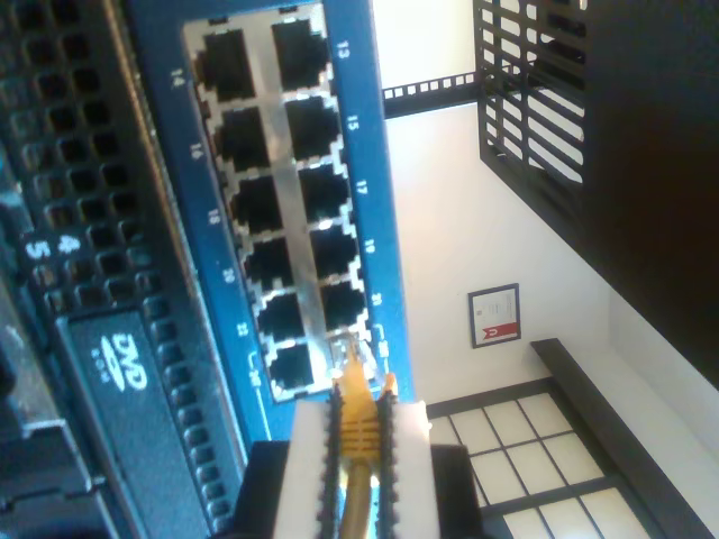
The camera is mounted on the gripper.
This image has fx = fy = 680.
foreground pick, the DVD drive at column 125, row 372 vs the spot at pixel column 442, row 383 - The DVD drive at column 125, row 372
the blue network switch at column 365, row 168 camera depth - 0.14 m
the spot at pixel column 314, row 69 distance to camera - 0.13 m
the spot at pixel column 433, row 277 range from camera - 3.40 m
